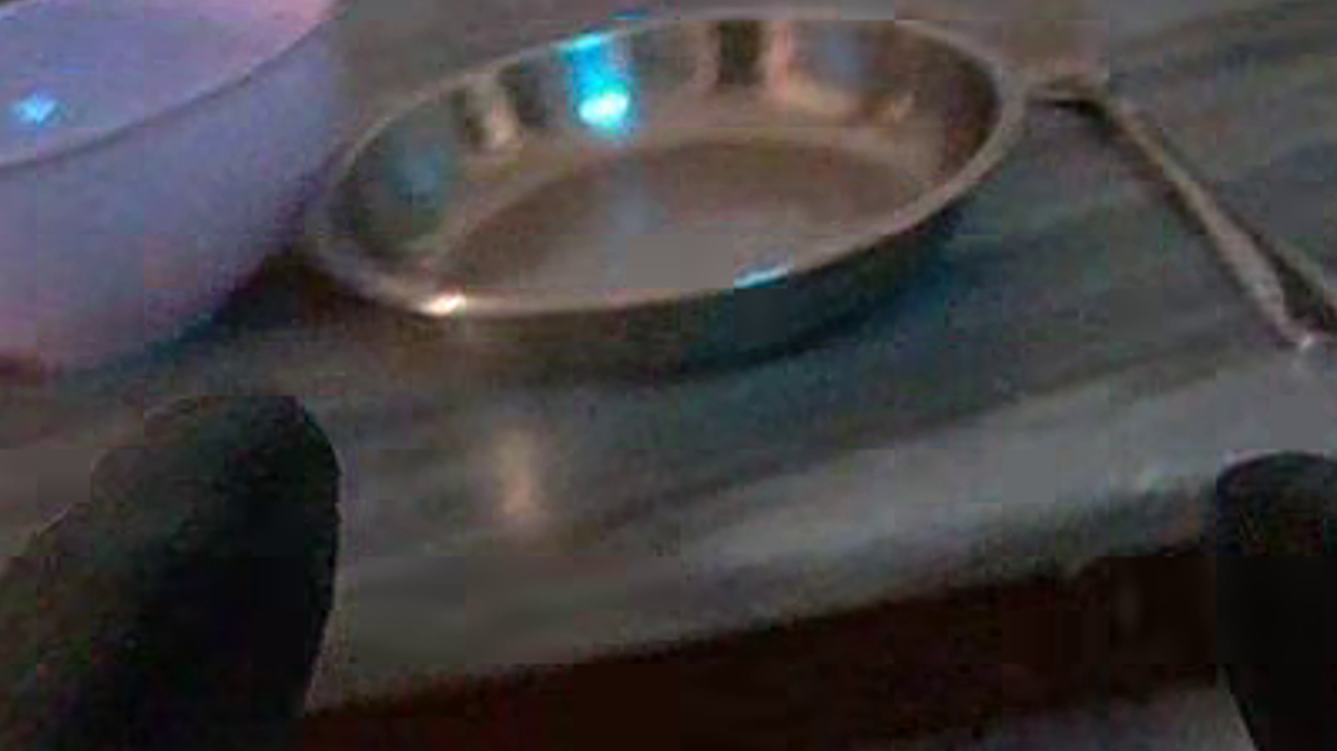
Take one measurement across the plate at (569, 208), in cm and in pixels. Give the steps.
Real size: about 14.5 cm
Endpoints: (305, 245), (1012, 147)
Size in pixels = sqrt((1012 - 305)^2 + (245 - 147)^2) = 714 px
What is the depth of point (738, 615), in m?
0.222
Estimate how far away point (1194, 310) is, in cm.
25.0
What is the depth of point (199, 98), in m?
0.263
